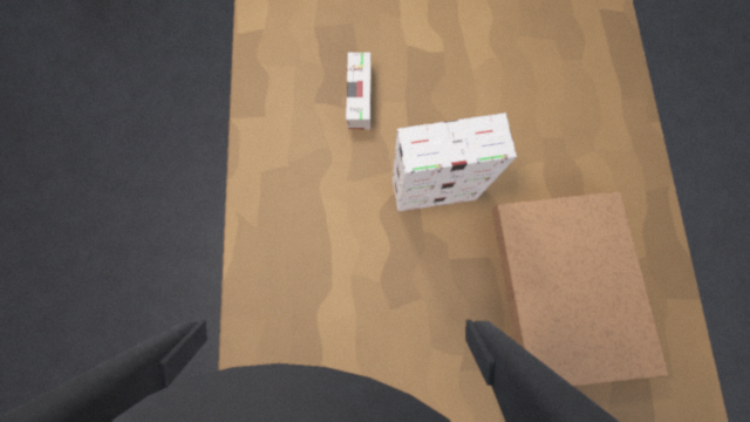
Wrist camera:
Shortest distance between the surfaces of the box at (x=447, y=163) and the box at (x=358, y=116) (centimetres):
6.6
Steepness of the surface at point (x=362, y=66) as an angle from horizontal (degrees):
0
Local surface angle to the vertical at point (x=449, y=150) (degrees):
90
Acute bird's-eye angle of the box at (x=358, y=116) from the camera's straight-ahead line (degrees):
4
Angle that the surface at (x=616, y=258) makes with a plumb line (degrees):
90
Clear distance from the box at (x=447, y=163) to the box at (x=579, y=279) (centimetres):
2.0
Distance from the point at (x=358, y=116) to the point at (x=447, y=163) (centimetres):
16.1
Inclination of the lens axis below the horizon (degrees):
77
